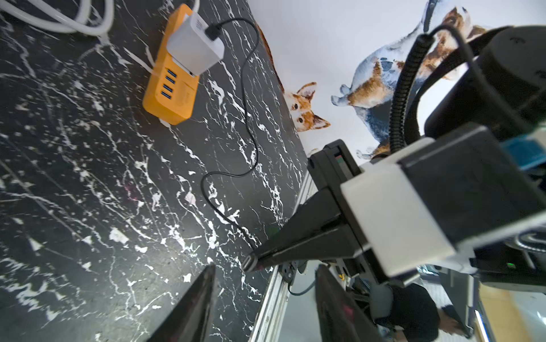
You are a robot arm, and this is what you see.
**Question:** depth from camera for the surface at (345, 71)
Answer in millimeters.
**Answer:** 535 millimeters.

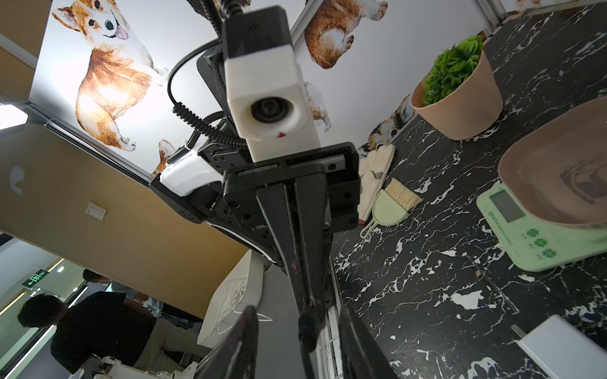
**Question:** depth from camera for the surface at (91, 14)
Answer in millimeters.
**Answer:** 582 millimeters.

